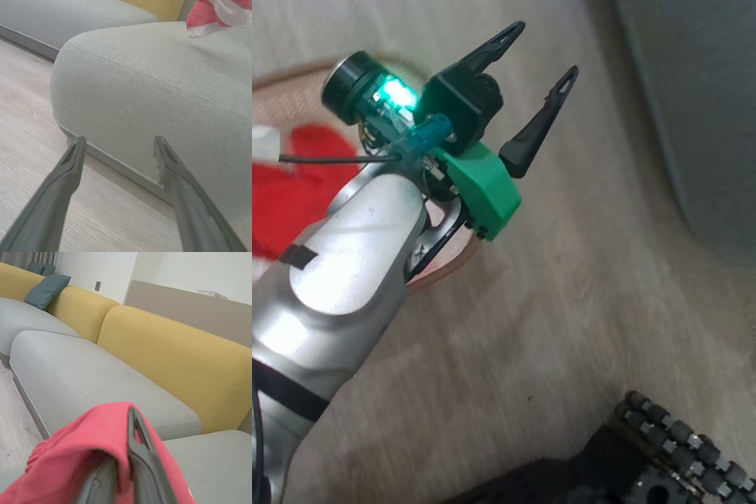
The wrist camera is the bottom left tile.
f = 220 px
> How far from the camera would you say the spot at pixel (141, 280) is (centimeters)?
227 centimeters
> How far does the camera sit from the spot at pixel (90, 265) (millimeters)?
2737 millimeters
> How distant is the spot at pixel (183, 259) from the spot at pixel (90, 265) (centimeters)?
118 centimeters
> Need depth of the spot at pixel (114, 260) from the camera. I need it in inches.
94 inches
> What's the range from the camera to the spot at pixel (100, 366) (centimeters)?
113 centimeters
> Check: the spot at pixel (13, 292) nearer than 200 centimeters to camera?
no
